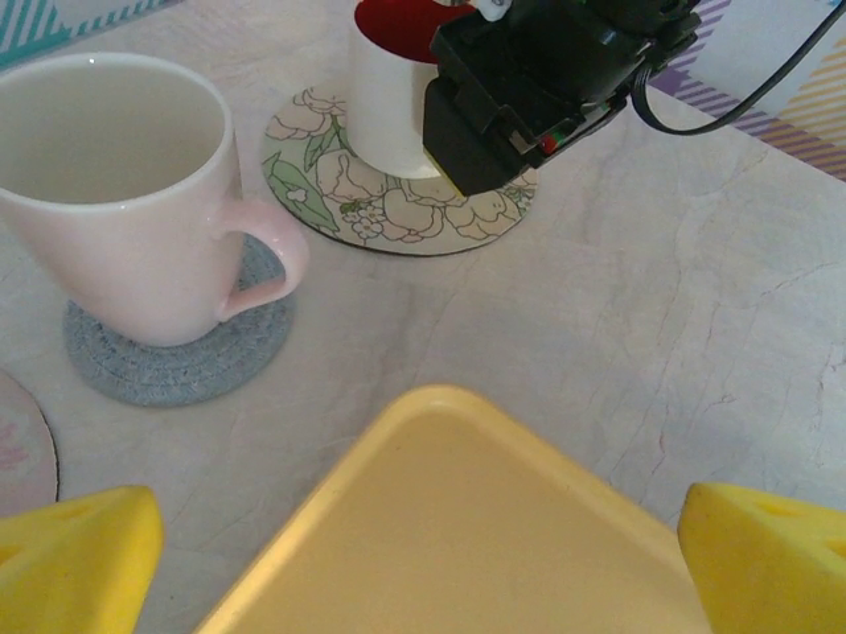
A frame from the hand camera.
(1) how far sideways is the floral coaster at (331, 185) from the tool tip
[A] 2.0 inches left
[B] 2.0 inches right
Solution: [A]
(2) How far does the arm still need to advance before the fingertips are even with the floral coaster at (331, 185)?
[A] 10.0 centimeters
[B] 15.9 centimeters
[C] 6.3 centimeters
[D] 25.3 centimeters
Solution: [D]
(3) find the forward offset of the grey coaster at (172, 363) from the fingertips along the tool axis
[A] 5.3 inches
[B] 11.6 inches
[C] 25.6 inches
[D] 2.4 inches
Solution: [A]
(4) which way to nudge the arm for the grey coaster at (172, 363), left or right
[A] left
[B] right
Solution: [A]
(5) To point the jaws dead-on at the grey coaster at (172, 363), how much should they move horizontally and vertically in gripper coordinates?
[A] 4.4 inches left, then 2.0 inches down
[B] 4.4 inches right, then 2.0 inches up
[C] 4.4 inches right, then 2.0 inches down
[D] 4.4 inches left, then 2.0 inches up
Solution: [A]
